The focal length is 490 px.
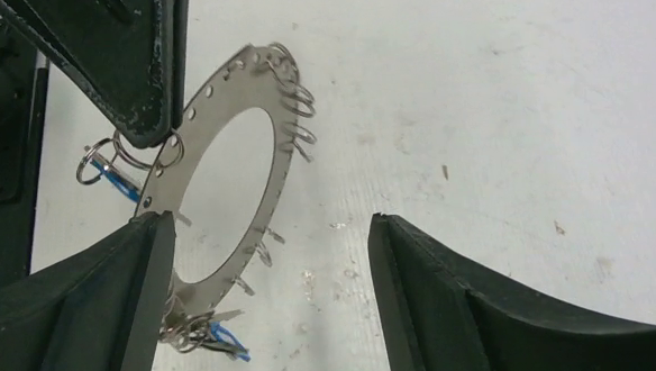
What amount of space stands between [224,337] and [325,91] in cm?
22.1

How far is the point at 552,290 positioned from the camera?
37.2 centimetres

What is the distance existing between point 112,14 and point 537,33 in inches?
16.27

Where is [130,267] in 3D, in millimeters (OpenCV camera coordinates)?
(-44, 18, 106)

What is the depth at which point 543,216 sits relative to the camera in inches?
15.40

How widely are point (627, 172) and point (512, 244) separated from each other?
0.111 metres

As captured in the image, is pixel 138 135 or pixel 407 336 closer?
pixel 407 336

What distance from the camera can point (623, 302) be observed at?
0.369m

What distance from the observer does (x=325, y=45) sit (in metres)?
0.447

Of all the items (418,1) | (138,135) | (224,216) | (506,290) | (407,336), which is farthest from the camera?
(418,1)

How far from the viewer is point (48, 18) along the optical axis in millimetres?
124

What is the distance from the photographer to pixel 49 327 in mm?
68

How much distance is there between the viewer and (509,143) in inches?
16.20

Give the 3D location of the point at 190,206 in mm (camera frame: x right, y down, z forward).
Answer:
(-114, 17, 396)

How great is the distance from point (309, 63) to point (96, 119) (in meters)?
0.202

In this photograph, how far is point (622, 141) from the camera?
411 mm

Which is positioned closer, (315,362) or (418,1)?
(315,362)

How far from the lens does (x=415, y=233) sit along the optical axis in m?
0.123

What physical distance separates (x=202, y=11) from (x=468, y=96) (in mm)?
263

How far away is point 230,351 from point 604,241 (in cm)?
28.8

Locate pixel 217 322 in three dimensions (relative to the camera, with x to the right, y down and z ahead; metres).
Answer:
(-0.084, 0.102, 0.364)

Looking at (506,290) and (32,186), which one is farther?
(32,186)

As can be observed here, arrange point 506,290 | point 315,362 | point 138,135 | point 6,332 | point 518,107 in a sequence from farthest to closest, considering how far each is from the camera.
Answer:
point 518,107 → point 315,362 → point 138,135 → point 506,290 → point 6,332
